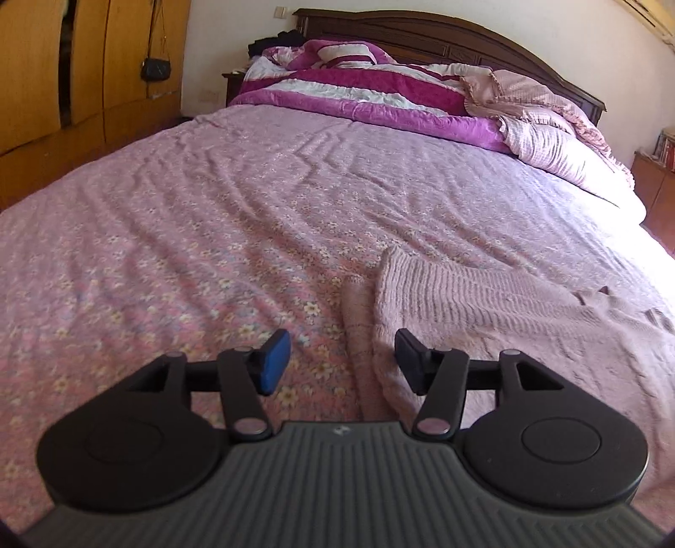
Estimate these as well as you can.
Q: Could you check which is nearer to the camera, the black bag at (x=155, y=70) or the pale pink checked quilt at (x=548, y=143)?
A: pale pink checked quilt
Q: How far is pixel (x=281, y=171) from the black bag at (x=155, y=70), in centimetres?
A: 202.5
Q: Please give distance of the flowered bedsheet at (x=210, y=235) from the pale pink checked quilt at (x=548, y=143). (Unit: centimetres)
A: 120.7
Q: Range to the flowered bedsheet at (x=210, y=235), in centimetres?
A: 28.5
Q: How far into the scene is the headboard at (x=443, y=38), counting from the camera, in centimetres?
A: 150.7
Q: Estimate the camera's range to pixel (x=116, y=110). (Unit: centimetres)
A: 146.2
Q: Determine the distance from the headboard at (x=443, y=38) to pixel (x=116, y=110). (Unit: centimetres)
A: 211.6
